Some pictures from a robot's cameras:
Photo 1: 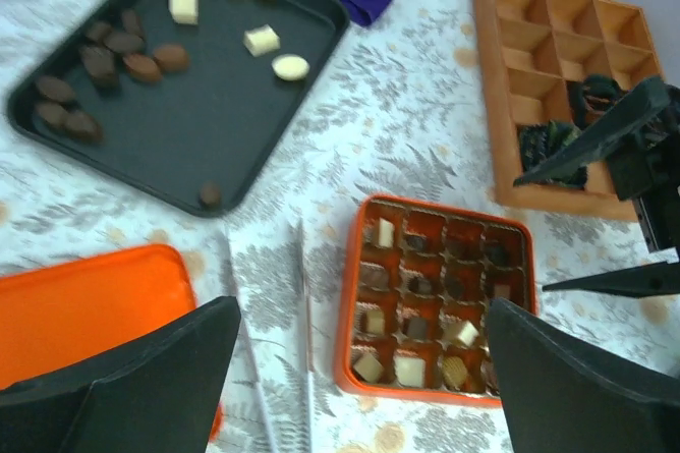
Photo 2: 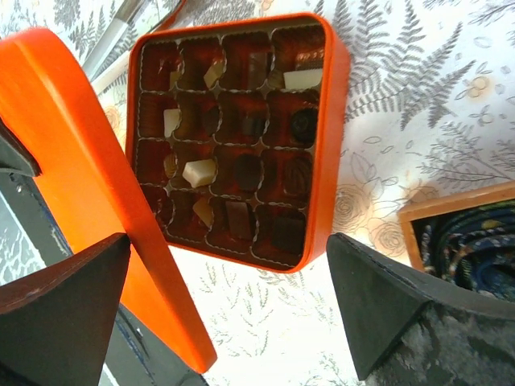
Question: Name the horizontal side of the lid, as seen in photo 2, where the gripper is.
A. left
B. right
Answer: B

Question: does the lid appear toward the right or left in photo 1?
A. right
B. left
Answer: B

